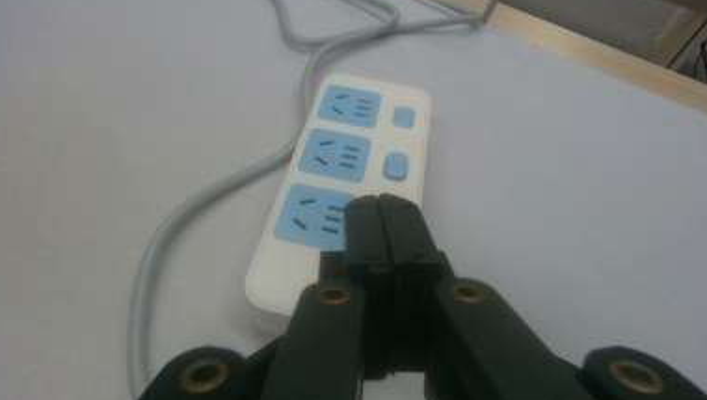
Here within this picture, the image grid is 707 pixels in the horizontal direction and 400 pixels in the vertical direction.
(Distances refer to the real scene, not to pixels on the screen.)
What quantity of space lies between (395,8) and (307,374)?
358 mm

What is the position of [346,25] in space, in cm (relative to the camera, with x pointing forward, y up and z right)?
(35.1, 15.2, -0.6)

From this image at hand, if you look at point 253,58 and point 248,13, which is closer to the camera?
point 253,58

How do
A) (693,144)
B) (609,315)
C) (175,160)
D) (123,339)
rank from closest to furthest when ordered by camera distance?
(123,339) < (609,315) < (175,160) < (693,144)

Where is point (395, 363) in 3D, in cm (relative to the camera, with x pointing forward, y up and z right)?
(8.0, -3.3, 0.8)

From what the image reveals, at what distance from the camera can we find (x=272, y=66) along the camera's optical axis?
306 millimetres

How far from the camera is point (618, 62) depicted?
1.234 ft

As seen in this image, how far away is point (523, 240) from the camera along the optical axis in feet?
0.763

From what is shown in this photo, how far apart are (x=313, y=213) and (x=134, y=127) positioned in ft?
0.474

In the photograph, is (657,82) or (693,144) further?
(657,82)

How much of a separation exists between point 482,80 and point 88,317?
302mm

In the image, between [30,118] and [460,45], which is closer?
[30,118]

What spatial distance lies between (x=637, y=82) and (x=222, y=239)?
36.3 cm

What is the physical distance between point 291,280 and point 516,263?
12.7 cm

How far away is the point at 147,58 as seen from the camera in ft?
0.970

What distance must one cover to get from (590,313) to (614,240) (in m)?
0.056

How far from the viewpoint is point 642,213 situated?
0.839 ft

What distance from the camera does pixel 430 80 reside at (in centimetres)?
31.5

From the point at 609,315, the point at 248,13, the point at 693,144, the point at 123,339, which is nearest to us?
the point at 123,339

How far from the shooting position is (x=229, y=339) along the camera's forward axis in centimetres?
18.1

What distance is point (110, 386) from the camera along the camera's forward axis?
0.164 m

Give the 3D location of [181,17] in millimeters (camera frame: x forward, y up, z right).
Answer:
(334, 153, -145)

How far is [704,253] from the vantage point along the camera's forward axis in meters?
0.241
